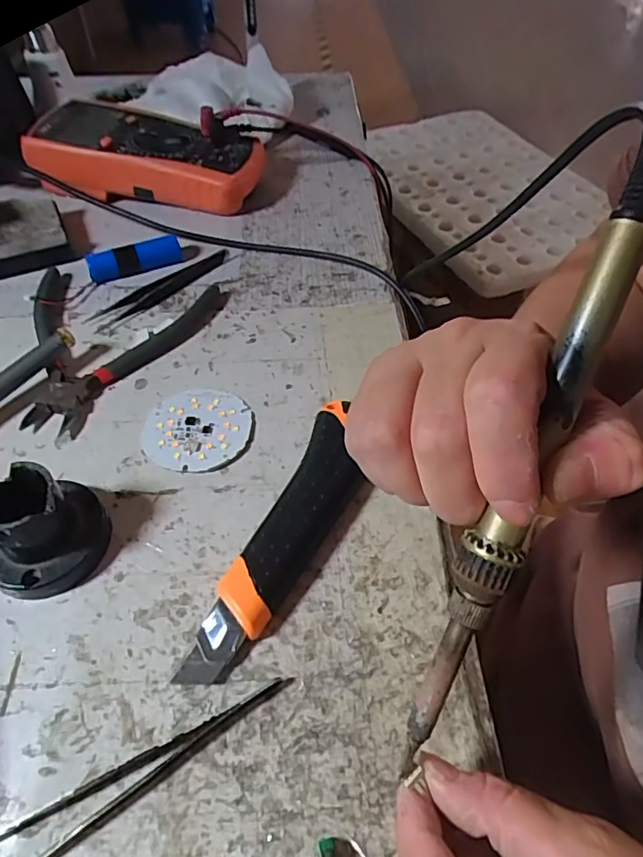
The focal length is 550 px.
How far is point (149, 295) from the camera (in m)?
0.383
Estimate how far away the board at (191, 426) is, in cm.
31.4
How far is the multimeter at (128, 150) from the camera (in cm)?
46.0
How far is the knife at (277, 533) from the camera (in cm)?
26.4
